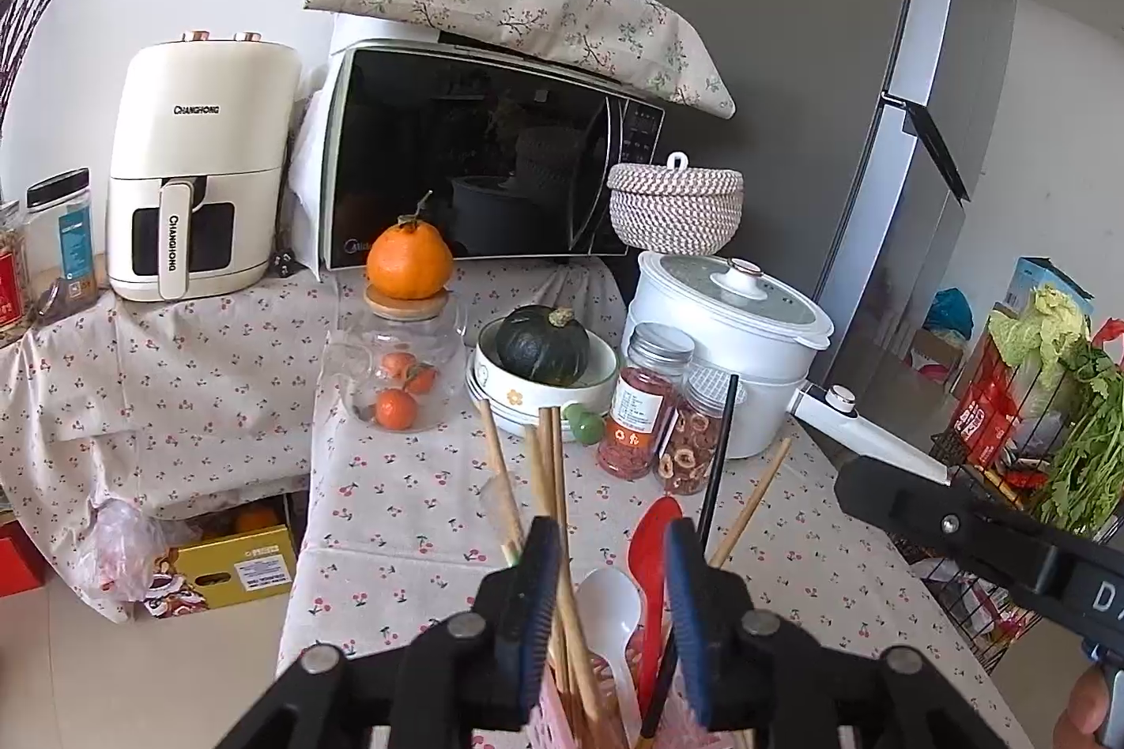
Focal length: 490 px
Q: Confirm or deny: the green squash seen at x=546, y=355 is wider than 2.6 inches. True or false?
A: True.
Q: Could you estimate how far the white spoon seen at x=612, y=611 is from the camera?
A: Measured from the camera, the white spoon seen at x=612, y=611 is 8.2 inches away.
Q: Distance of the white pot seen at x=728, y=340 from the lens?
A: The image puts the white pot seen at x=728, y=340 at a depth of 17.6 inches.
